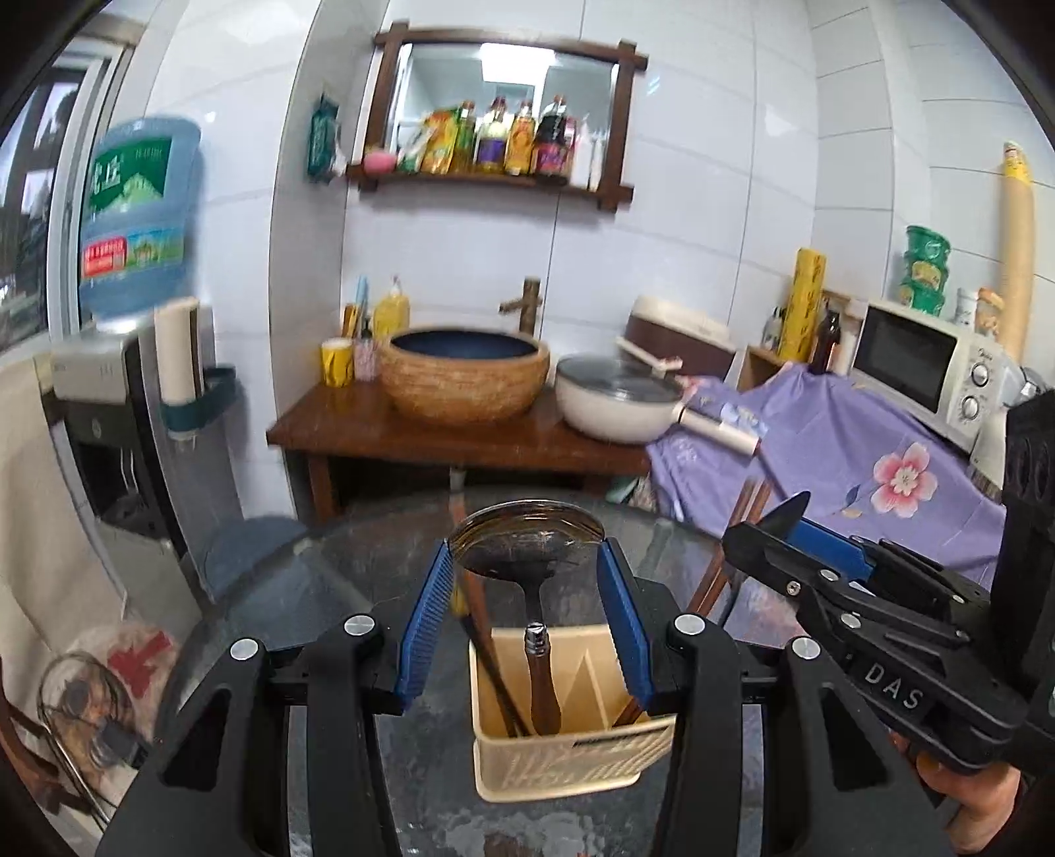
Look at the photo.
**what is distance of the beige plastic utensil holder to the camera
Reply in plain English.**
17.3 centimetres, roughly.

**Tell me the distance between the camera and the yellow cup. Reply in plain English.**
Approximately 92.8 centimetres.

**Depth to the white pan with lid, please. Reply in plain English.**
Close to 75.3 centimetres.

